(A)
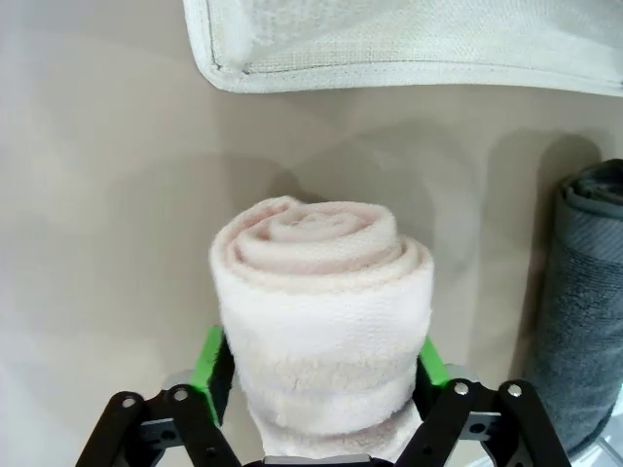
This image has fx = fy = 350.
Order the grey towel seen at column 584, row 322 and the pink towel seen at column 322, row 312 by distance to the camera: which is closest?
the pink towel
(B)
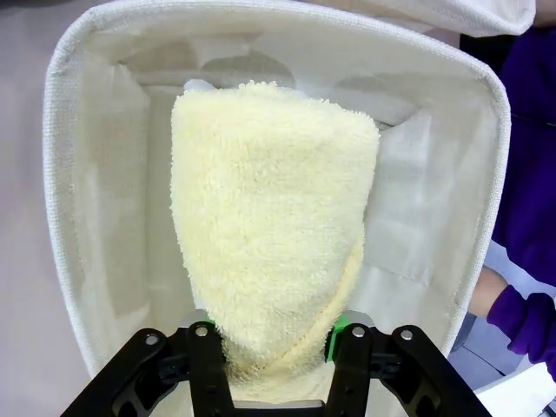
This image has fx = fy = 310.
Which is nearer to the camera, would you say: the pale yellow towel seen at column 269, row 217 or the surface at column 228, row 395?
the surface at column 228, row 395
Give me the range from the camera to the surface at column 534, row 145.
28.0 centimetres
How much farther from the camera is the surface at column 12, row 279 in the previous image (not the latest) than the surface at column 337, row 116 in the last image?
3.7 centimetres
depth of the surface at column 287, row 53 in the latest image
14.3 centimetres
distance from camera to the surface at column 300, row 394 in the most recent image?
11.8 centimetres
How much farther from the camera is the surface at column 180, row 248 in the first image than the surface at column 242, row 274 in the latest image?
4.2 centimetres
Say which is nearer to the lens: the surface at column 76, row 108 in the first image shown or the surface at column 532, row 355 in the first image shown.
the surface at column 76, row 108 in the first image shown
